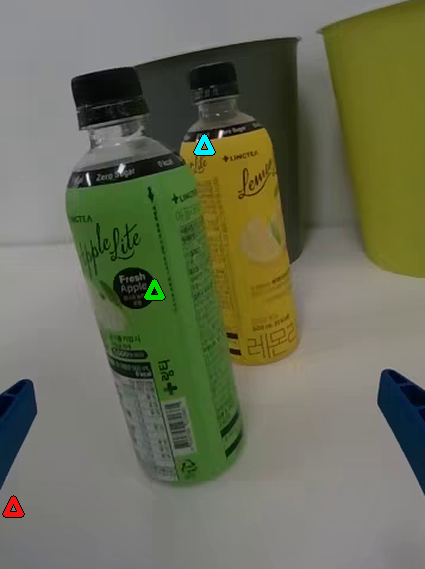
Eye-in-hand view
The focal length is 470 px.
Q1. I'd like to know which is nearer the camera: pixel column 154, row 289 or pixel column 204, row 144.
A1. pixel column 154, row 289

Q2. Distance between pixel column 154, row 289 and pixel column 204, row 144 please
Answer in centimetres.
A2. 12.4 centimetres

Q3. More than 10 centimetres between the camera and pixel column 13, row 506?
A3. yes

